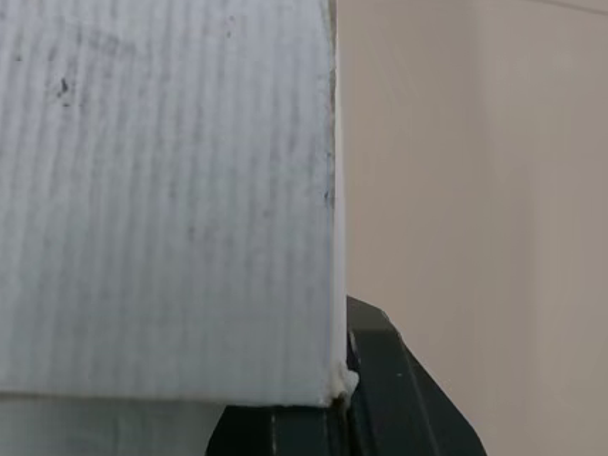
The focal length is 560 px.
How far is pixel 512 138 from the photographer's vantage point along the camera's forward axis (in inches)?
7.26

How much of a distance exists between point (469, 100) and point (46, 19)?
0.505 feet

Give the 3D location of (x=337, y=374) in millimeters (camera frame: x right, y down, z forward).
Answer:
(4, 16, 61)

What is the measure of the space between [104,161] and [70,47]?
14mm

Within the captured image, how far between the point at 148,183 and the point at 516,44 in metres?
0.181

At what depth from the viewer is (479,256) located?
163 mm

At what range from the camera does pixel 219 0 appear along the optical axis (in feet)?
0.215

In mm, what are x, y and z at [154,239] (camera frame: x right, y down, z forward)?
(-16, 1, 60)

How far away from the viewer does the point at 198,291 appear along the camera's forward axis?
0.060 meters

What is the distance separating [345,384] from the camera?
6.2 centimetres

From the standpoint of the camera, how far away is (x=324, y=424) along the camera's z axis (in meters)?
0.060

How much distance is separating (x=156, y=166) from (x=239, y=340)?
0.82 inches

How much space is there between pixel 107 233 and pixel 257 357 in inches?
0.83

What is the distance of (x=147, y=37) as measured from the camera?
6.4 cm

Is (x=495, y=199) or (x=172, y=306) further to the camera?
(x=495, y=199)

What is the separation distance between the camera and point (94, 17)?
6.4 centimetres

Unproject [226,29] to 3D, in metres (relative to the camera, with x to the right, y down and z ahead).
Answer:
(-0.009, -0.023, 0.065)

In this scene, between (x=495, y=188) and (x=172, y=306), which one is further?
(x=495, y=188)

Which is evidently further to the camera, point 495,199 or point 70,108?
point 495,199

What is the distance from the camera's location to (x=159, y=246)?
60 millimetres

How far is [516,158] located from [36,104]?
15.4 centimetres
